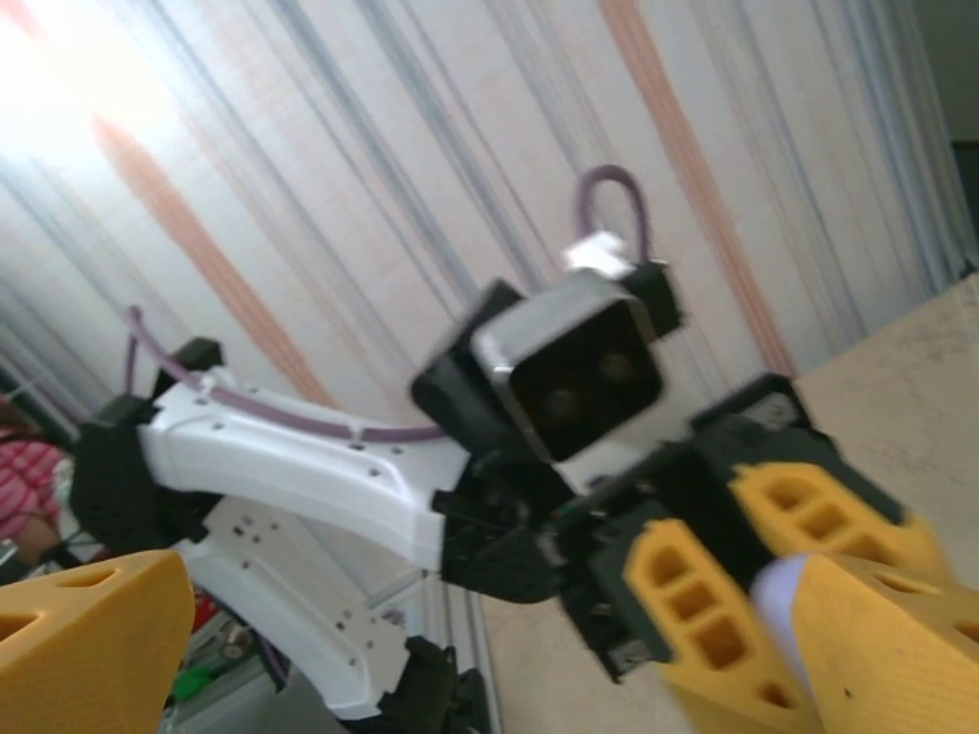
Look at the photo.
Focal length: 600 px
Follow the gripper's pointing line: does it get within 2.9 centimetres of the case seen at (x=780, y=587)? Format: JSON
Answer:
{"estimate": false}
